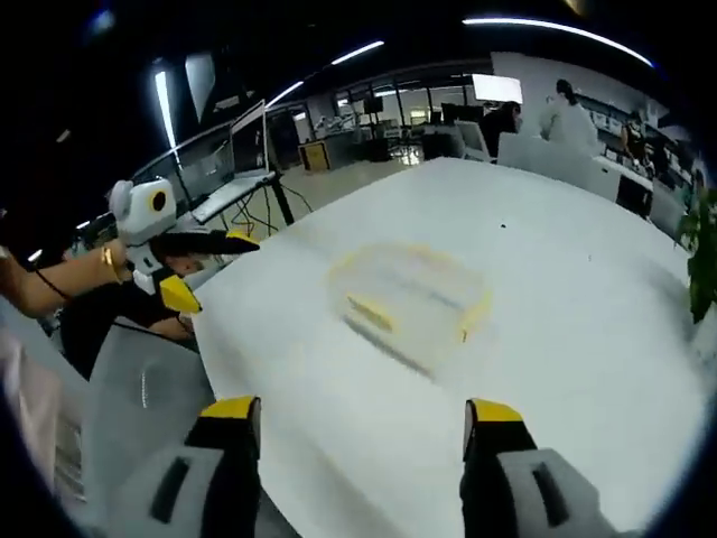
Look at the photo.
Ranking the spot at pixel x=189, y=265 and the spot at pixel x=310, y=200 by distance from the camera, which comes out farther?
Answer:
spot at pixel x=310, y=200
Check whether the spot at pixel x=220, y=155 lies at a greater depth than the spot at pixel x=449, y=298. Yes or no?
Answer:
Yes.
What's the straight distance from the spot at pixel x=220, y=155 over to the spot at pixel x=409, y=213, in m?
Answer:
5.81
